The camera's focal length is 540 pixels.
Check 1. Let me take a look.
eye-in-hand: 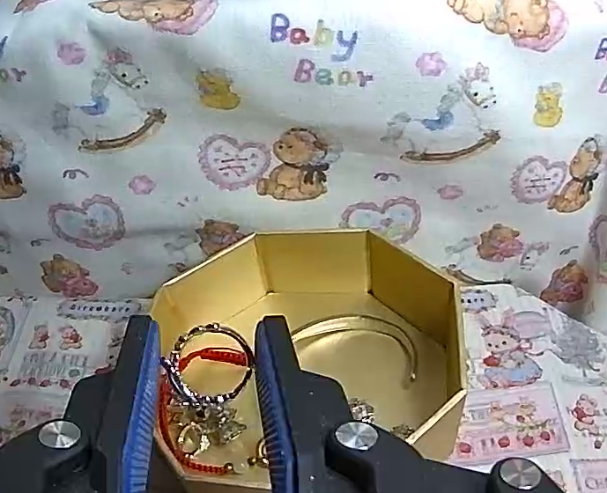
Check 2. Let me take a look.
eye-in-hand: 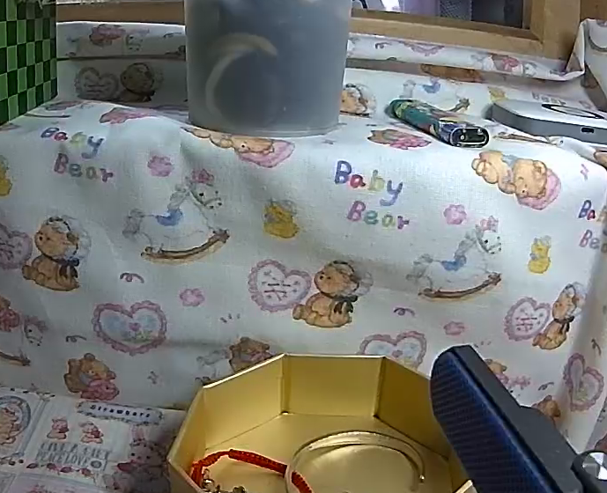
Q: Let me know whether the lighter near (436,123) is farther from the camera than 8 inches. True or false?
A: True.
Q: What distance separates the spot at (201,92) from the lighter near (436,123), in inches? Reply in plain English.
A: About 5 inches apart.
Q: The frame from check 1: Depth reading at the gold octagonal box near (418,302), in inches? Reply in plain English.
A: Close to 9 inches.
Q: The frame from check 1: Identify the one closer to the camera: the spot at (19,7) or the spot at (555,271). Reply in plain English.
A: The spot at (19,7), it seems.
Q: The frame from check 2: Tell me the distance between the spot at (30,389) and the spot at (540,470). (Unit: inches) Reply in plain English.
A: I get 11 inches.
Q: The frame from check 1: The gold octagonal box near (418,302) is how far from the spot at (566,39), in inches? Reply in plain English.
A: They're about 5 inches apart.
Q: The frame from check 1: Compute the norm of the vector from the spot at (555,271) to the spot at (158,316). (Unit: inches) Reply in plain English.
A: They're about 8 inches apart.
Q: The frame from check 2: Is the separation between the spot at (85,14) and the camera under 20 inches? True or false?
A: True.
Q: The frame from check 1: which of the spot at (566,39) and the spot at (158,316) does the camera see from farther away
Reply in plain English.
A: Farther: the spot at (158,316)
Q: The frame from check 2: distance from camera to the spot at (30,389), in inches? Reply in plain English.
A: Close to 11 inches.
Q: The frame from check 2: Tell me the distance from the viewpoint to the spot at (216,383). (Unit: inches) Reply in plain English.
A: Somewhere near 9 inches.
